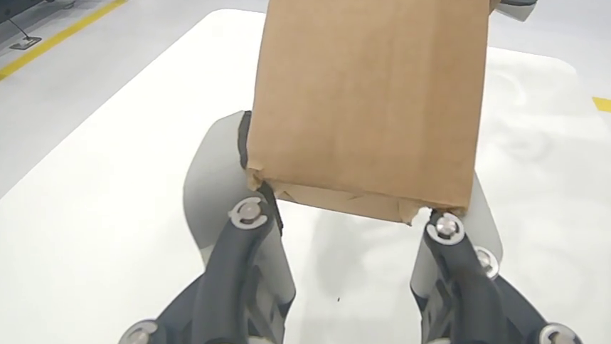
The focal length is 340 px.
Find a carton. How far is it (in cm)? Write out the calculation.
Location: (371, 70)
Edge pixels: (260, 51), (482, 95)
Size in the image = sqrt((482 - 260)^2 + (95 - 51)^2) = 226 px
Real size: about 6.4 cm
Distance from the camera = focal length * real size / size in the image = 340 * 6.4 / 226 = 9.6 cm
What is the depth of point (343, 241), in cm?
27.9
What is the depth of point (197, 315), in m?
0.07
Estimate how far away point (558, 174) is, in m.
0.35
